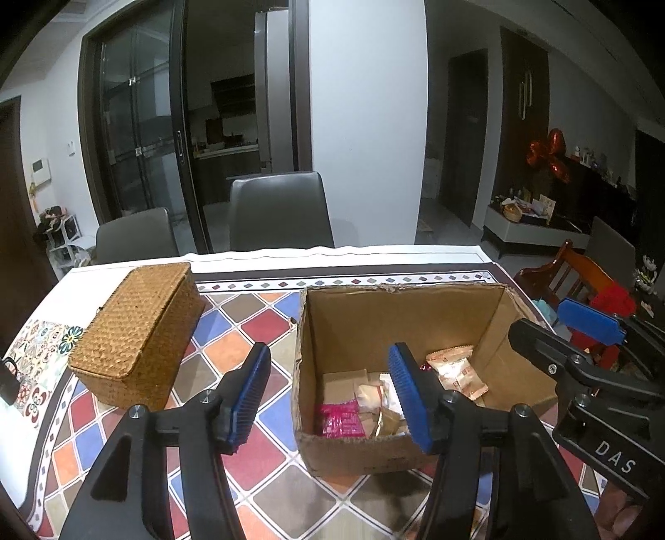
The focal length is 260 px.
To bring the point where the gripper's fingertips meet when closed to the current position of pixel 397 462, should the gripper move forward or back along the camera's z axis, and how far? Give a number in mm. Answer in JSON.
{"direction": "forward", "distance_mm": 46}

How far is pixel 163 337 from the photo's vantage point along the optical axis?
304 mm

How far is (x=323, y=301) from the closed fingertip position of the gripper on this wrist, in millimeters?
122

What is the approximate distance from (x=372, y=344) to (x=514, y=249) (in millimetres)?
2456

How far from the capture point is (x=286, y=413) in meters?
0.287

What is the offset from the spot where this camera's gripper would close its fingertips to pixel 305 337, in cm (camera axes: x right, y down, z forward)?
(-2.1, 1.3, 9.1)

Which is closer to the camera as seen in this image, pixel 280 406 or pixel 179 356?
pixel 280 406

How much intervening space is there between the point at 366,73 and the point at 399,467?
1393 millimetres

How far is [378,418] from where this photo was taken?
251 mm

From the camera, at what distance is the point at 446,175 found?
2991 mm

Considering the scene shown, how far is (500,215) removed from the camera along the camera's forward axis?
1885mm

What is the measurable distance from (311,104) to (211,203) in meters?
2.731

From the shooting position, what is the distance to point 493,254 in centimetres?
204.8

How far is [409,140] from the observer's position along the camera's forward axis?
1.133 meters

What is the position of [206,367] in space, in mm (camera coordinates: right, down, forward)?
(-186, 128, 340)

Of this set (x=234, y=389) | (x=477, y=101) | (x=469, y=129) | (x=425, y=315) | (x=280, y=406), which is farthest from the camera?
(x=469, y=129)

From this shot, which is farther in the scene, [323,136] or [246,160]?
[246,160]

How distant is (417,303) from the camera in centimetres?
25.5

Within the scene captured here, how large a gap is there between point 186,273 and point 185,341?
115 millimetres

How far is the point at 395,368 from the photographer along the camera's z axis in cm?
10.9

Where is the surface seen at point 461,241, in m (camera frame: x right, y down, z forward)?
(1.309, -0.411, 2.277)

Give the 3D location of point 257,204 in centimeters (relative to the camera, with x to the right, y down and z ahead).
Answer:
(-28.0, -30.4, 93.3)

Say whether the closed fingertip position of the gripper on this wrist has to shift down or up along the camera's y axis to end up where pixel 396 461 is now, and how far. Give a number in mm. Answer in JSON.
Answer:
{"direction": "down", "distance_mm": 116}

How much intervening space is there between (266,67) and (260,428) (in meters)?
1.615

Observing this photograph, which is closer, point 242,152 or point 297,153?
point 297,153

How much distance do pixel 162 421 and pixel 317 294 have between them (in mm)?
192

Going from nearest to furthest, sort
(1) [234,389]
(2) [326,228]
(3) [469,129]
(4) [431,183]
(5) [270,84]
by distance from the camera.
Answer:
1. (1) [234,389]
2. (2) [326,228]
3. (5) [270,84]
4. (3) [469,129]
5. (4) [431,183]
